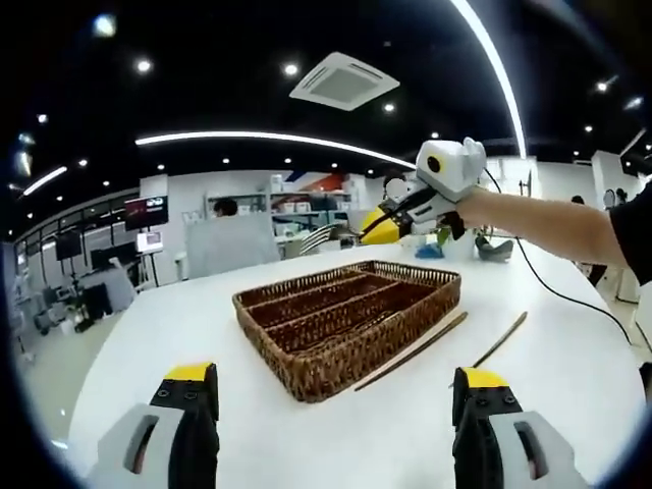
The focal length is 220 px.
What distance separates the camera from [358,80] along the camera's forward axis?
175.1 centimetres

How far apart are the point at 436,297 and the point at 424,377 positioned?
131 mm

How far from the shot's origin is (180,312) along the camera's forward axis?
394 millimetres

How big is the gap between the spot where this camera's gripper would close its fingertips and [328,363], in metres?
0.058

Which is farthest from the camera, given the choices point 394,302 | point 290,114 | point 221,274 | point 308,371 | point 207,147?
point 207,147

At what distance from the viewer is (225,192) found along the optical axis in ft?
13.429

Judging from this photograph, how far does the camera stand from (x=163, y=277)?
3170 millimetres

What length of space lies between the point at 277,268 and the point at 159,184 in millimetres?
4372

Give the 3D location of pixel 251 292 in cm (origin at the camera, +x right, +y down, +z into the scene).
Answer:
(-15.4, 5.2, 36.3)

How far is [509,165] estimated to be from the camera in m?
3.066

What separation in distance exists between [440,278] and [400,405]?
301 millimetres

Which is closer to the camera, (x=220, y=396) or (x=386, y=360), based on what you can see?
(x=220, y=396)

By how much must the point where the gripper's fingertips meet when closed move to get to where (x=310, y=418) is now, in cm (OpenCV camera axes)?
(-2.0, 8.2, 2.5)

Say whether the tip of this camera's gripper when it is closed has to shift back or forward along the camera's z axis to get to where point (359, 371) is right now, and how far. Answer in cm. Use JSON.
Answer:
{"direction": "forward", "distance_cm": 7.1}

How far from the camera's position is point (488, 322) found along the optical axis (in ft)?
0.867

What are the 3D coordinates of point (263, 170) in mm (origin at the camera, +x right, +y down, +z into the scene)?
(-1788, -2274, 4671)

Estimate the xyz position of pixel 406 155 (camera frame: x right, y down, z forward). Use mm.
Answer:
(1707, -2643, 4558)

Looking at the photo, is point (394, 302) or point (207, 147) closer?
point (394, 302)

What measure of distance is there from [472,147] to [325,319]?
0.288 meters

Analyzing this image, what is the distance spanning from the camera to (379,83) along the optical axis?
69.36 inches

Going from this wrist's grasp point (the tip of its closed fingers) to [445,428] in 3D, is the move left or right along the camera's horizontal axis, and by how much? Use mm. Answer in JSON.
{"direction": "right", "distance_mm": 88}

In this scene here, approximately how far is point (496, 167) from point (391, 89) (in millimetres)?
3167

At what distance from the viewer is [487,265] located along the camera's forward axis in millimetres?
607

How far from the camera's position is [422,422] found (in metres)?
0.129

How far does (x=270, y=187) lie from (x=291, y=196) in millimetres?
553

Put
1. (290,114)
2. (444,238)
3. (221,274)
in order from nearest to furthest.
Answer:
1. (444,238)
2. (221,274)
3. (290,114)

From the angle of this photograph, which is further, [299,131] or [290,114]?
[299,131]
